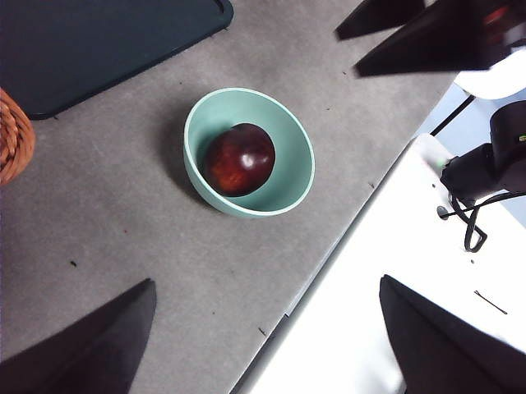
**Relative to my gripper, is the apple at [240, 158] on the left or the right?**
left

**Which is closest to the gripper fingers — the teal bowl at [225, 108] or the basket at [17, 135]?**
the basket

**How much more must the gripper move forward for its fingers to be level with the apple at [240, 158]? Round it.**
20 cm

